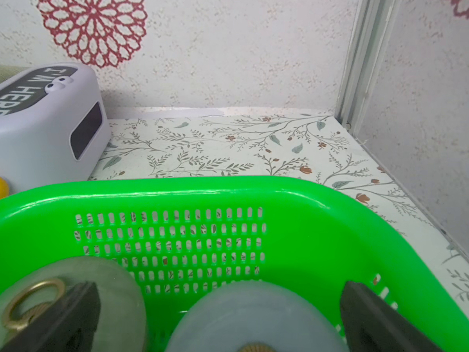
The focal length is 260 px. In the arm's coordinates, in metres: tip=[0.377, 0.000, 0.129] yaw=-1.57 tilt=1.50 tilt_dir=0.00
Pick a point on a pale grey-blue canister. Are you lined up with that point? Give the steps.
Pale grey-blue canister: at (253, 326)
Going straight down, the gripper lands at: (221, 338)
Gap right in the picture ≈ 0.013 m
Gap up in the picture ≈ 0.004 m
Picture right, in the arm's axes = (cos(yaw), sin(yaw)) = (cos(-1.57), sin(-1.57)) = (0.001, -1.000)
Picture up, in the arm's axes = (-sin(yaw), cos(yaw)) = (1.000, 0.001)
Move = gap right × picture right + gap up × picture up = 0.013 × (0.001, -1.000) + 0.004 × (1.000, 0.001) = (0.004, -0.013) m
Target = tip + move = (0.377, 0.000) + (0.004, -0.013) = (0.381, -0.013) m
Length of the move = √(0.004² + (-0.013)²) = 0.014 m
Lined up (within 0.02 m)? 0.014 < 0.02, so yes
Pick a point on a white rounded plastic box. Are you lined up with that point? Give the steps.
White rounded plastic box: at (21, 139)
Going straight down, the gripper lands at: (221, 338)
Gap right in the picture ≈ -0.181 m
Gap up in the picture ≈ 0.152 m
Picture right, in the arm's axes = (cos(yaw), sin(yaw)) = (cos(-1.57), sin(-1.57)) = (0.001, -1.000)
Picture up, in the arm's axes = (-sin(yaw), cos(yaw)) = (1.000, 0.001)
Move = gap right × picture right + gap up × picture up = -0.181 × (0.001, -1.000) + 0.152 × (1.000, 0.001) = (0.152, 0.181) m
Target = tip + move = (0.377, 0.000) + (0.152, 0.181) = (0.529, 0.181) m
Length of the move = √(0.152² + 0.181²) = 0.236 m
Lined up (within 0.02 m)? 0.236 ≥ 0.02, so no
